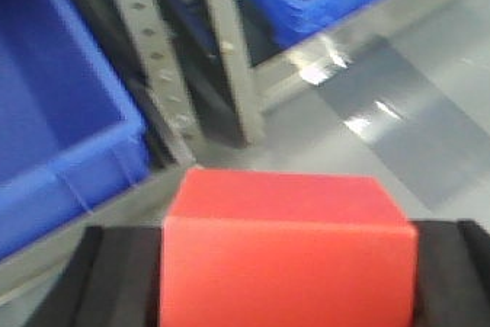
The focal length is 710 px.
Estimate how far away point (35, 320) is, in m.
0.089
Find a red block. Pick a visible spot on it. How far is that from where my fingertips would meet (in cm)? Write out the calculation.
Where the fingertips would meet: pixel (284, 257), depth ≈ 12.0 cm
Red block: pixel (287, 297), depth ≈ 9.5 cm
Forward = object depth - fingertip depth = 9.5 - 12.0 = -2.5 cm
Right of the fingertips ≈ 0.0 cm
Down from the fingertips ≈ -0.1 cm
Straight-line distance = √(forward² + right² + down²) = √((-2.5)² + 0.0² + (-0.1)²) = 2.5 cm
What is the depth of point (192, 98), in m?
1.383
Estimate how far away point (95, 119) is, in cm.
114.9
